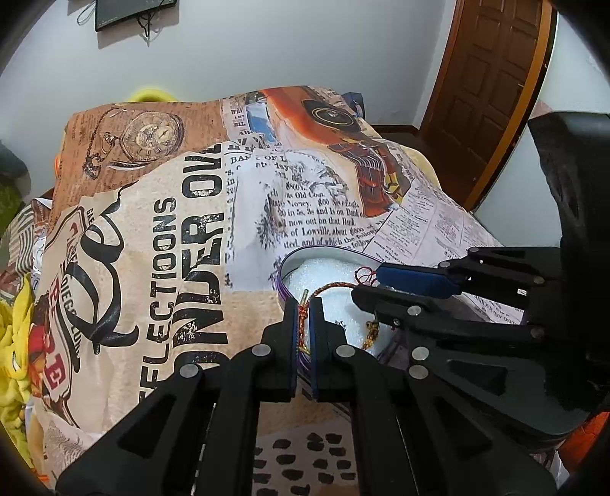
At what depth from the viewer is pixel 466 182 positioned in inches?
58.07

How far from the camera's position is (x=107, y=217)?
0.17 meters

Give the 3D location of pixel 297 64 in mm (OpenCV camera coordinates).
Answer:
(-48, -1024, 1033)

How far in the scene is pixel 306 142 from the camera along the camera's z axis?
0.44 metres

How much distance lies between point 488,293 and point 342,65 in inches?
61.16

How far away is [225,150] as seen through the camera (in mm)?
238

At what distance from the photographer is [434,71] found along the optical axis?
1318 mm

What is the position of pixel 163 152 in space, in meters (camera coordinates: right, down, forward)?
(-0.247, -0.162, 0.329)

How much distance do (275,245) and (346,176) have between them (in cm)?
12.7

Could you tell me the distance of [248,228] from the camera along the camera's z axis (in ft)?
0.63

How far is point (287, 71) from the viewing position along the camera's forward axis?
104.6cm

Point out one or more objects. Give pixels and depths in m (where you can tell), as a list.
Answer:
- wooden door (492, 88)
- braided red-and-gold cord bracelet (328, 287)
- newspaper-print bedspread (153, 237): 0.180 m

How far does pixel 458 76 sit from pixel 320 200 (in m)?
1.95

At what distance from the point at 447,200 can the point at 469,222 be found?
0.06 meters

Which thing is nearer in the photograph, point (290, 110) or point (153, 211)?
point (153, 211)

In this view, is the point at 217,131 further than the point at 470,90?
No

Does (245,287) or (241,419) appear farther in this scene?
(245,287)

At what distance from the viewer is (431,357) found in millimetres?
70
